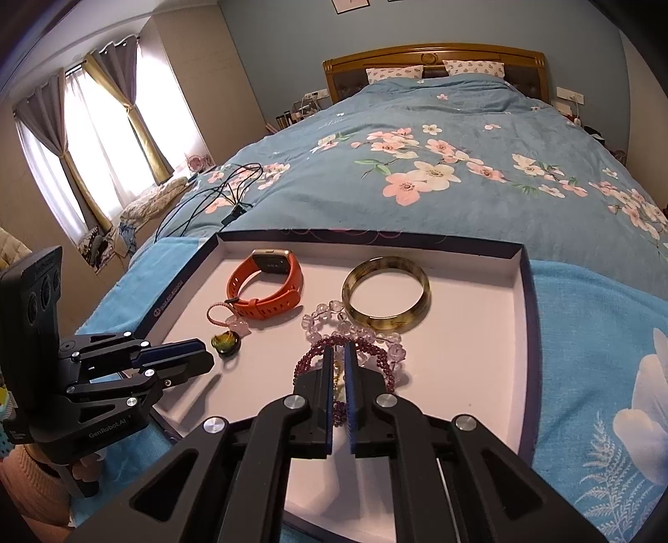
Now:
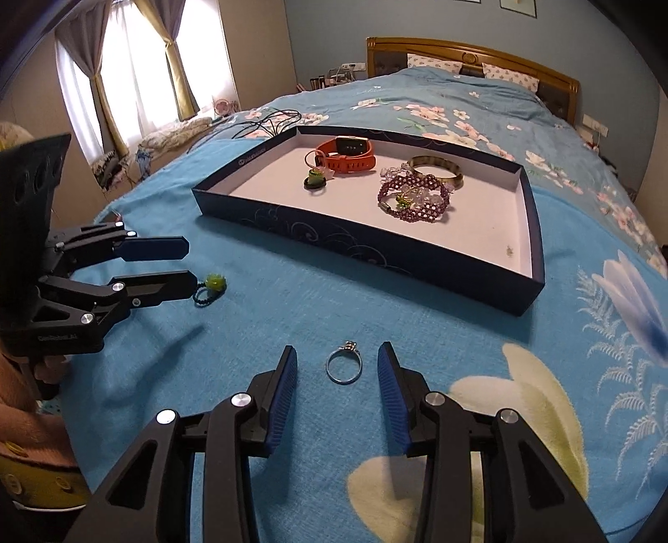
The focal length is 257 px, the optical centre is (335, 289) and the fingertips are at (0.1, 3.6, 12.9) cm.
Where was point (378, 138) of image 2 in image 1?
[308, 240]
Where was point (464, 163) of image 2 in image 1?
[431, 259]
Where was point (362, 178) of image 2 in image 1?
[285, 325]
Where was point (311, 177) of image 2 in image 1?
[218, 344]
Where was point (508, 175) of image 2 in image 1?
[501, 262]
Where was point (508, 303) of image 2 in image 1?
out of view
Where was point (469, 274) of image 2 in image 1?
out of view
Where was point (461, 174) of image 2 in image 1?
[428, 281]
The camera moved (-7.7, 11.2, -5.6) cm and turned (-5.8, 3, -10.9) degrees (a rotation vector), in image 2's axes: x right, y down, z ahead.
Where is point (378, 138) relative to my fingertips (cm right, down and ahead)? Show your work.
In image 1: (308, 240)
Lens distortion: too large to triangulate
Depth by eye ≈ 26.9 cm
Right of the camera ≈ 5.2 cm
Down from the camera ≈ -18.2 cm
From the fingertips = (right, down, depth) − fingertips = (5.2, -18.2, 26.9) − (0.1, 3.6, 12.9) = (5.1, -21.8, 14.0) cm
Is that point where the fingertips would close? no
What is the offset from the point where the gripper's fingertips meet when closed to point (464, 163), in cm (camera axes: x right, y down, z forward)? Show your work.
In image 1: (431, 259)
Lens distortion: too large to triangulate
Depth by eye ≈ 23.4 cm
Right of the camera ≈ 14.2 cm
Down from the camera ≈ -13.9 cm
From the fingertips = (right, down, depth) − fingertips = (14.2, -13.9, 23.4) − (0.1, 3.6, 12.9) = (14.1, -17.5, 10.5) cm
Is that point where the fingertips would close? no
